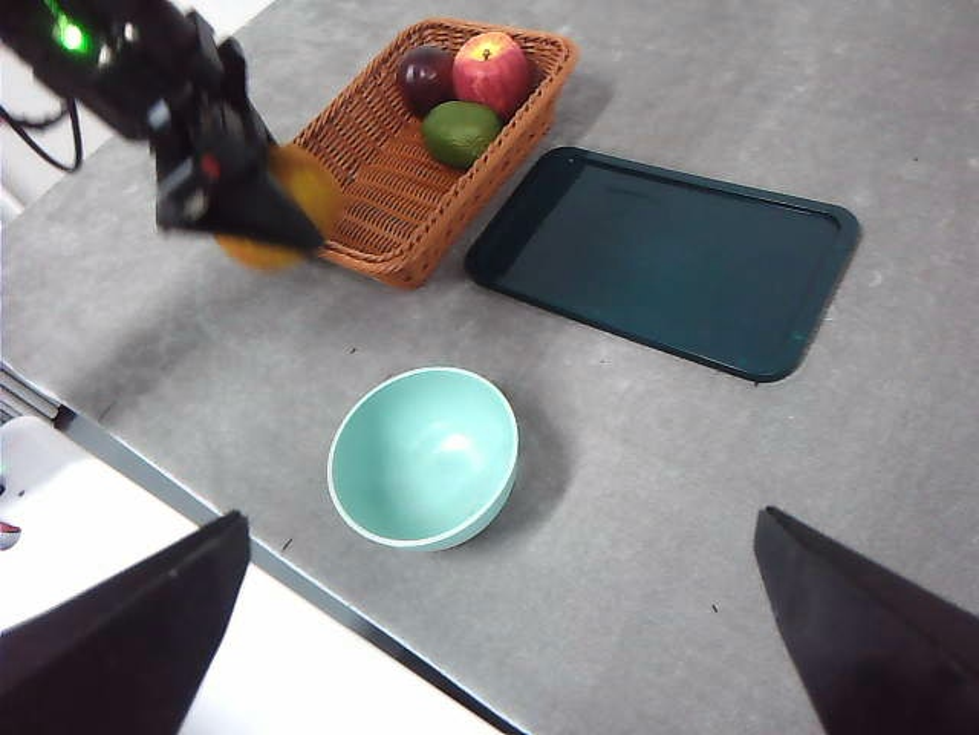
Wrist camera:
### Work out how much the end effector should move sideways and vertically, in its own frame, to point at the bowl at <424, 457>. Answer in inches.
Left: 2.1 in; down: 6.1 in

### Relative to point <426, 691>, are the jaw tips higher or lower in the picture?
Higher

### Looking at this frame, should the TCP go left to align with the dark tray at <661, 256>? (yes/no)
No

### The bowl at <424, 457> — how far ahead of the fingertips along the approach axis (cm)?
31.0 cm

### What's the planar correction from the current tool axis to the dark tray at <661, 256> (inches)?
Right: 4.8 in; down: 1.6 in

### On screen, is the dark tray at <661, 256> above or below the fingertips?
Above

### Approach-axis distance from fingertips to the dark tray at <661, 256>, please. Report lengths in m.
0.417 m

